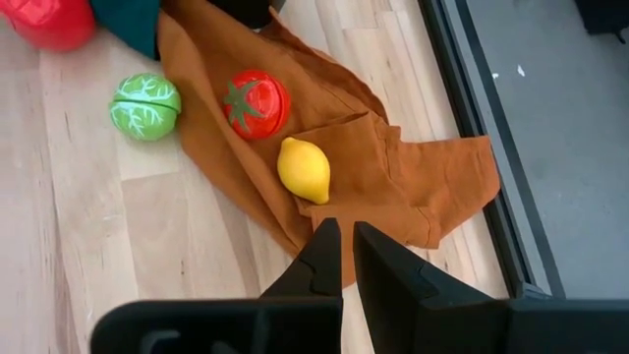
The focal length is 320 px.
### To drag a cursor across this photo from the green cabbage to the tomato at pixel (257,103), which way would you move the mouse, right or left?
right

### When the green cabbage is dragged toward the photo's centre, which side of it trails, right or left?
left

